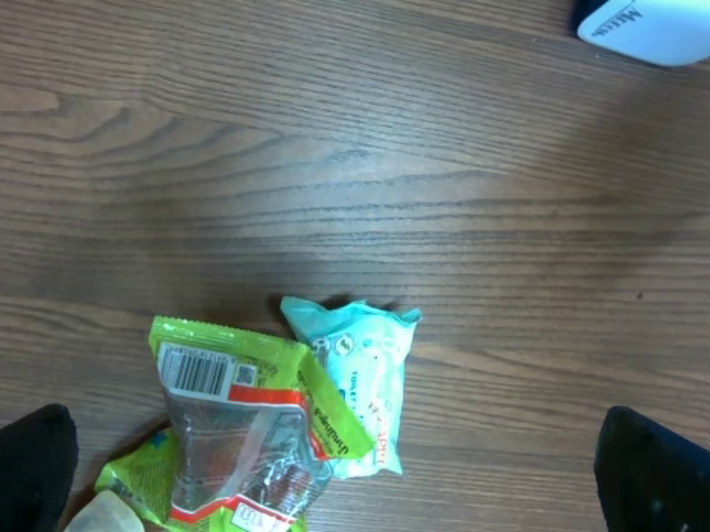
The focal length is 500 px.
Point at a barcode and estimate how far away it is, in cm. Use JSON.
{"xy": [196, 370], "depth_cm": 24.5}
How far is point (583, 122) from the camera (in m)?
0.335
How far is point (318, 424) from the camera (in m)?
0.258
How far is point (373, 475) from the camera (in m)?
0.342
